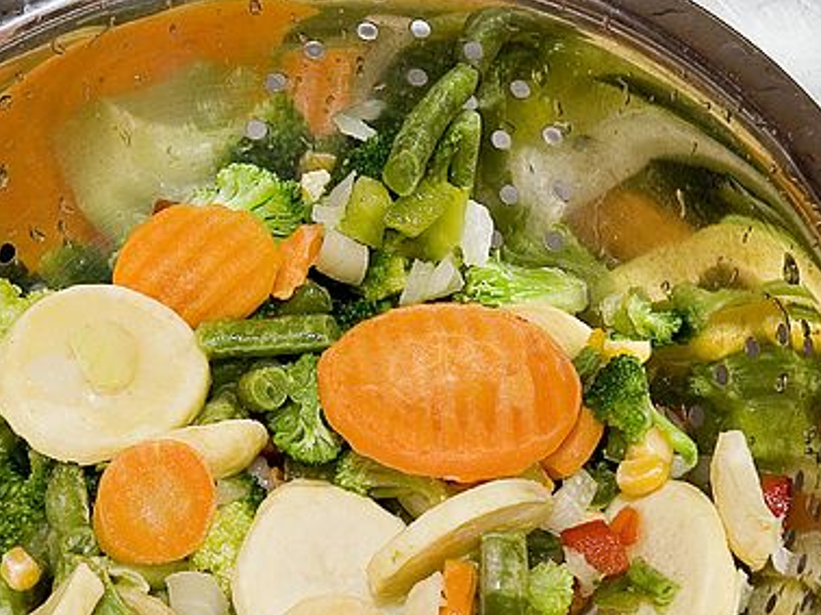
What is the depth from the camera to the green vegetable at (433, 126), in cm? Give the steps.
Edge pixels: (466, 63), (389, 191)
Physical size across the view ≈ 3.2 cm
Size in the image = sqrt((466 - 389)^2 + (191 - 63)^2) = 149 px
Focal length ≈ 4040 px
Depth = focal length * physical size / size in the image = 4040 * 3.2 / 149 = 86.8 cm
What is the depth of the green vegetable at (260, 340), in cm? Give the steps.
Edge pixels: (199, 341), (340, 332)
Physical size across the view ≈ 3.0 cm
Size in the image = sqrt((340 - 199)^2 + (341 - 332)^2) = 141 px
Depth = focal length * physical size / size in the image = 4040 * 3.0 / 141 = 86.0 cm
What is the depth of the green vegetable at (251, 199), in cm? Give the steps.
Edge pixels: (210, 183), (308, 221)
Physical size across the view ≈ 2.3 cm
Size in the image = sqrt((308 - 210)^2 + (221 - 183)^2) = 105 px
Depth = focal length * physical size / size in the image = 4040 * 2.3 / 105 = 88.5 cm
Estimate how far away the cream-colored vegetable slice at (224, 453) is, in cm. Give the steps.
Edge pixels: (171, 440), (263, 424)
Physical size across the view ≈ 2.0 cm
Size in the image = sqrt((263 - 171)^2 + (440 - 424)^2) = 93 px
Depth = focal length * physical size / size in the image = 4040 * 2.0 / 93 = 86.9 cm
